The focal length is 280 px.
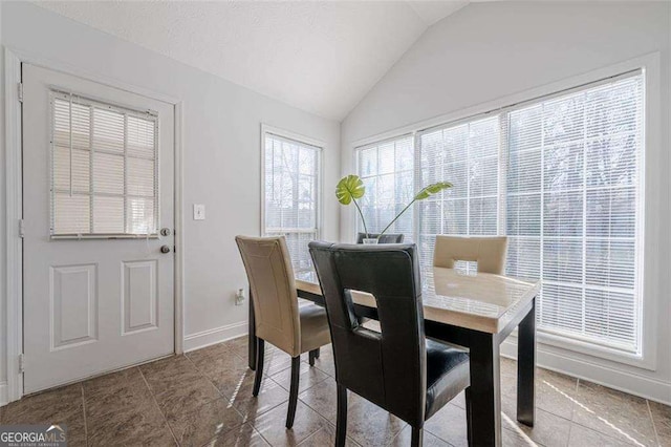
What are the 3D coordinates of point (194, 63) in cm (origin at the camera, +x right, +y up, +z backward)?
(-121, 137, -239)

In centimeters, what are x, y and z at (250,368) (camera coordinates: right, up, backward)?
(-63, -107, -205)

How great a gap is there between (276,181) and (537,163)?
7.98ft

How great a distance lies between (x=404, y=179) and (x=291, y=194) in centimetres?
130

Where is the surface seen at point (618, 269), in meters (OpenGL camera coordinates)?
(1.91, -0.31, -1.89)

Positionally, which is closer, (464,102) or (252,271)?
(252,271)

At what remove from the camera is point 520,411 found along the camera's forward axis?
1480 mm

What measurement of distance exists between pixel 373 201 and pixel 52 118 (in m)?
2.87

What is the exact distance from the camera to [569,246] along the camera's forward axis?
2.08 meters

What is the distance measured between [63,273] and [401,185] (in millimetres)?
2985

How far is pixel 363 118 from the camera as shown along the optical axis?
352 cm

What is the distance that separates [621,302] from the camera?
6.15 ft

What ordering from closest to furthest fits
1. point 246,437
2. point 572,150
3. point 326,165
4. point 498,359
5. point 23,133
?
point 498,359 < point 246,437 < point 23,133 < point 572,150 < point 326,165

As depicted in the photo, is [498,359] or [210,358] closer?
[498,359]

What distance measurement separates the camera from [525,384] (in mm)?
1438

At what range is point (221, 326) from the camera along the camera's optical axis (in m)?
2.59

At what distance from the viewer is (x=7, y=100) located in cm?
165

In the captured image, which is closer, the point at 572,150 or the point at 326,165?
the point at 572,150

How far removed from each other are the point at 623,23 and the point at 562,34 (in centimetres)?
32

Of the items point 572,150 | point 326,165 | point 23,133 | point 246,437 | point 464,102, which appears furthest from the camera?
point 326,165

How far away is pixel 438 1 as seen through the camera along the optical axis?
2.59 metres

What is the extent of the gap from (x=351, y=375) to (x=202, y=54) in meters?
2.66

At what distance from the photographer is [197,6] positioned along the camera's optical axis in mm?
2059
